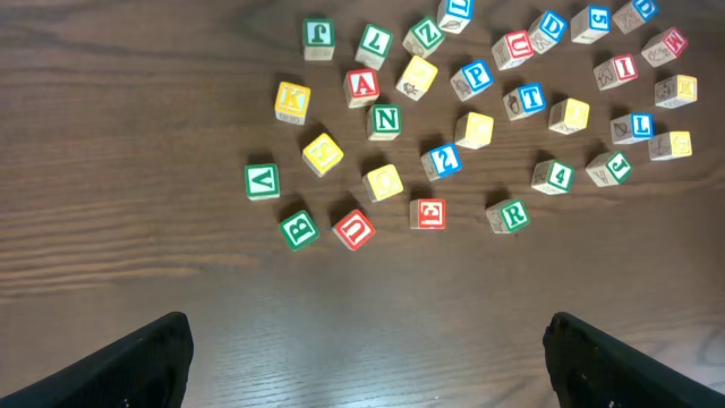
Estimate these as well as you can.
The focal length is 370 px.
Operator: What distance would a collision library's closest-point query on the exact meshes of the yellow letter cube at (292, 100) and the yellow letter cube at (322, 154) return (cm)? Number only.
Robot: 2
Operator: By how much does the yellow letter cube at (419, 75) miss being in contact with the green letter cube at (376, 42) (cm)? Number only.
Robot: 2
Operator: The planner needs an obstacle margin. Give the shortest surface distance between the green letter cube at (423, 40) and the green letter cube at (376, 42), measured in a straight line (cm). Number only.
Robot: 2
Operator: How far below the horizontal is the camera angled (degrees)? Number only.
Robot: 78
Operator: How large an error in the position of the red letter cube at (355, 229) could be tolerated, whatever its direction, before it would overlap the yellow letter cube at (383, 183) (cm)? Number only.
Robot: 2
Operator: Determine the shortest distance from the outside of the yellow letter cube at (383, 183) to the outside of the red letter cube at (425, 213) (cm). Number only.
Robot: 2
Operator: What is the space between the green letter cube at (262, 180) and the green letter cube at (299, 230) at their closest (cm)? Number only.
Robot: 2
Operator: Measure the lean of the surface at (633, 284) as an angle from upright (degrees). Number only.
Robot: 90
